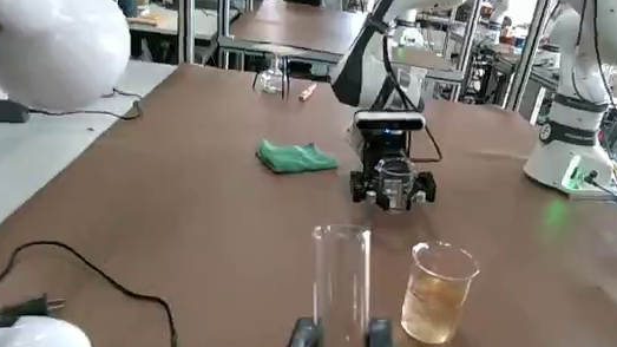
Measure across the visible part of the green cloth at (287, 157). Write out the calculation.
Physical span: about 16.5 cm
Edges: (256, 155), (337, 162)
Span in the image = sqrt((337 - 256)^2 + (162 - 155)^2) = 81 px
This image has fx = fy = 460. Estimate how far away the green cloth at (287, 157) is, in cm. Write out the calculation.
Distance = focal length * physical span / span in the image = 460 * 16.5 / 81 = 93.7 cm
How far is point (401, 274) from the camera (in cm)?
65.0
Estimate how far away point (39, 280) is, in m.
0.516
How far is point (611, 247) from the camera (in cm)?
83.6
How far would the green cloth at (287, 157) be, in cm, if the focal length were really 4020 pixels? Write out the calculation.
Distance = focal length * physical span / span in the image = 4020 * 16.5 / 81 = 818.9 cm
